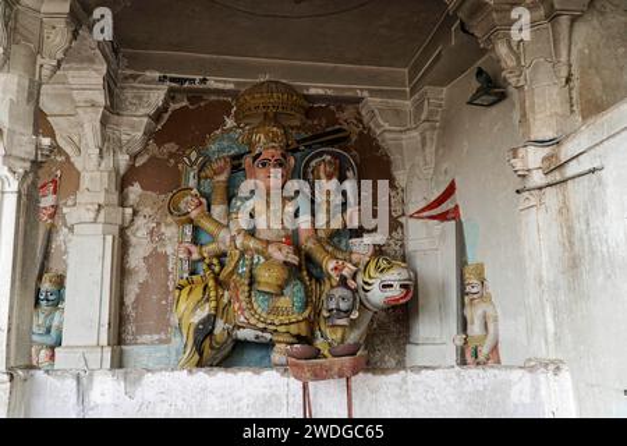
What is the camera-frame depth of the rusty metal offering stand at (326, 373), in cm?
257.4
